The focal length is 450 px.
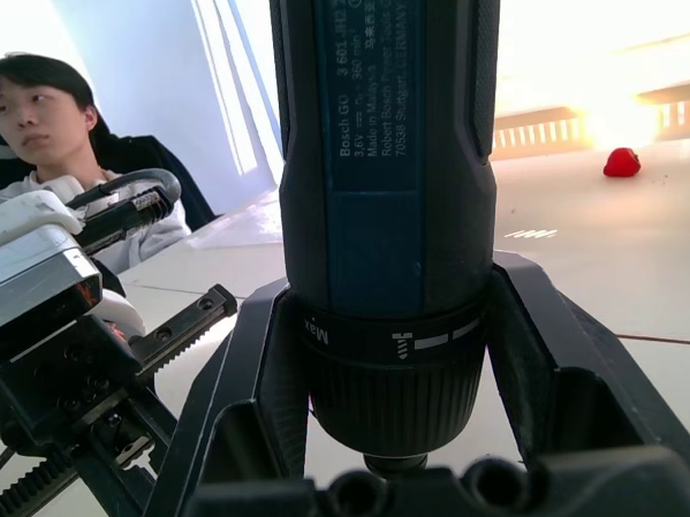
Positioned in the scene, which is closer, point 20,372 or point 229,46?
point 20,372

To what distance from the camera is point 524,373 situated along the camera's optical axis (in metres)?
0.07

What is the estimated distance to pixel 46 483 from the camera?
131 millimetres

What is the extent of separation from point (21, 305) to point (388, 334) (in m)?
0.09

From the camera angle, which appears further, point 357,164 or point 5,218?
point 5,218

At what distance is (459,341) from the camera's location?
0.08 m

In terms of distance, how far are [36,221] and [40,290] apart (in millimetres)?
16

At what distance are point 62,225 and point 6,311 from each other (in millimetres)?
23

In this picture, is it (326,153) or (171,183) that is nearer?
(326,153)

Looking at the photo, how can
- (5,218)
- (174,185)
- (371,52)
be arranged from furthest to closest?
1. (174,185)
2. (5,218)
3. (371,52)

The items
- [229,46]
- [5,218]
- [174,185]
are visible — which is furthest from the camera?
[229,46]

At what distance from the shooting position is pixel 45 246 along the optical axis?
0.10 metres

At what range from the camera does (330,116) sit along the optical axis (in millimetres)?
64

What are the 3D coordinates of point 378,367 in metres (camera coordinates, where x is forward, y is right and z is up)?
(0.076, 0.006, -0.018)

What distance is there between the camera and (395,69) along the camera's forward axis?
60 mm

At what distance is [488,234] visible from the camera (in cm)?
7.3

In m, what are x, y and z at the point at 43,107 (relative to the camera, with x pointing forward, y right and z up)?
(0.849, -0.572, 0.286)

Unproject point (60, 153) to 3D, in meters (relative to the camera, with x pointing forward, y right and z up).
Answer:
(0.888, -0.563, 0.207)

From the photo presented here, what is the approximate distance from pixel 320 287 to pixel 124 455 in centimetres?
11.0

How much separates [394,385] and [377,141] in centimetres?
4.1

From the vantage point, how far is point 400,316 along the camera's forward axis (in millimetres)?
72

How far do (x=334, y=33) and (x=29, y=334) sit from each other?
0.365 ft

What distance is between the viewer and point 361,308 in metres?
0.07
